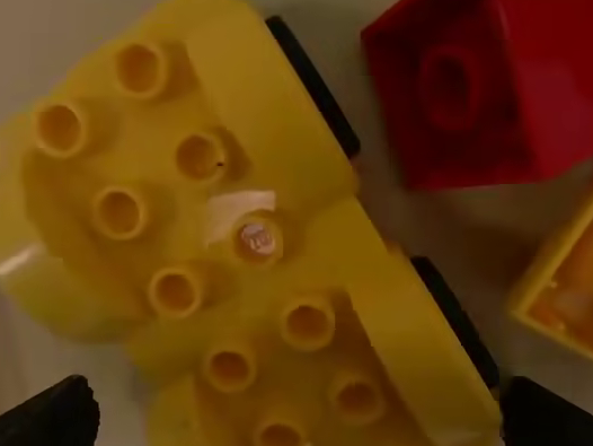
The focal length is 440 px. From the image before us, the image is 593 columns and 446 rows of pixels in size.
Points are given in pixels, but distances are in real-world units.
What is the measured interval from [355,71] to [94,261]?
6.1cm

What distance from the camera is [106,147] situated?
69mm

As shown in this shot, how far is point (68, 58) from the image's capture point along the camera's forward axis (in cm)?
9.3

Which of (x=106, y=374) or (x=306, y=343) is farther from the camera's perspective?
(x=106, y=374)

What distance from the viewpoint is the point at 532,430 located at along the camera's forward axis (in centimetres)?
8.1

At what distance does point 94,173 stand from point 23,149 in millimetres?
11

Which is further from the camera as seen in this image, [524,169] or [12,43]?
[12,43]

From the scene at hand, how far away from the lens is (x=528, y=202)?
0.091m

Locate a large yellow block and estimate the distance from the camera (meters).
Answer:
(204,204), 0.069 meters

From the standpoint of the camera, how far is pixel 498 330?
0.095 m

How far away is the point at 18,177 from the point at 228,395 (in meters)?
0.049

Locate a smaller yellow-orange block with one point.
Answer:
[582,288]

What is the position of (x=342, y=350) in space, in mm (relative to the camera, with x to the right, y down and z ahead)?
(7, 21, 71)

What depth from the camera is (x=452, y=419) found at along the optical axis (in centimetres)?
6.9

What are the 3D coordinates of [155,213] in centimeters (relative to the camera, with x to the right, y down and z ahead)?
(-2.2, -0.1, 7.0)

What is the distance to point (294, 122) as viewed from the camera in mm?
63

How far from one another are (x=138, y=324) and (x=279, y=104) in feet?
0.140

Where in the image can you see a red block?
[587, 92]

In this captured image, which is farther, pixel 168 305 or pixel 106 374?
pixel 106 374

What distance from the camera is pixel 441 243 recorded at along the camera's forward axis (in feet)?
0.307
